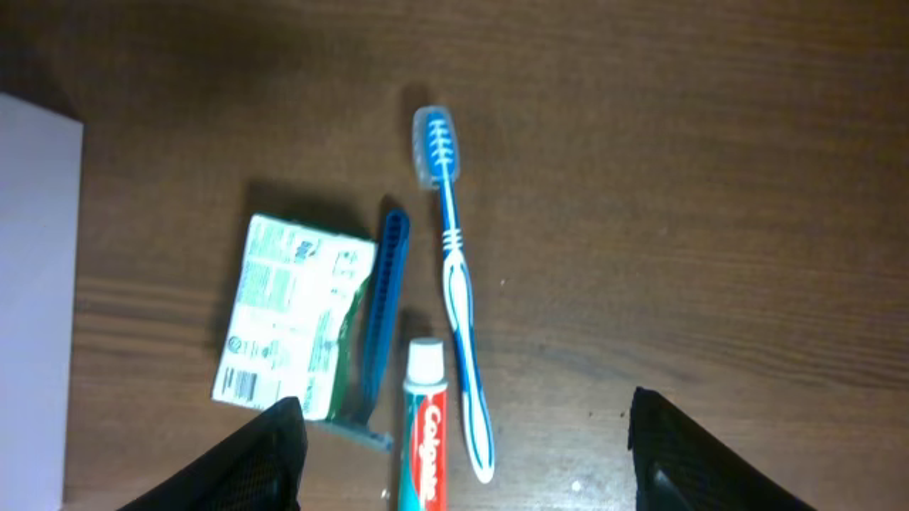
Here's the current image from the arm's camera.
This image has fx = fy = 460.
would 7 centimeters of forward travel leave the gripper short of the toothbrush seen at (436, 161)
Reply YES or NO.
YES
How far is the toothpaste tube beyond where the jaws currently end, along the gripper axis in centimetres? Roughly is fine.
approx. 9 centimeters
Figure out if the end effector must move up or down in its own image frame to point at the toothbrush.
up
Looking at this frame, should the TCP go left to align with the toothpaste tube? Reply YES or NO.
YES
